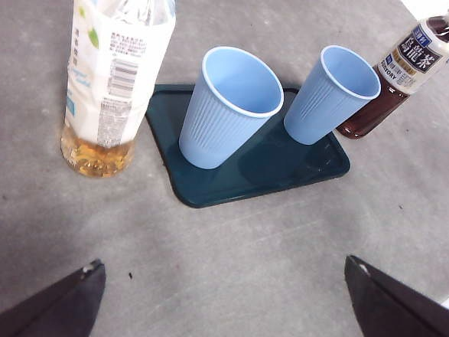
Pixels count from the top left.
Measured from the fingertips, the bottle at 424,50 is 40.1 cm away.
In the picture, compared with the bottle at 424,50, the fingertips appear lower.
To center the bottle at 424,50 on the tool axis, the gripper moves 22.7 cm right and 7.5 cm up.
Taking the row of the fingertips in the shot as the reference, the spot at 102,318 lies below it.
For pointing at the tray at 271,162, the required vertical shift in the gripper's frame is down.
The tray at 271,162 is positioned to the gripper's right.
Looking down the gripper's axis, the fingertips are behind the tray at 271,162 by 31.5 cm.
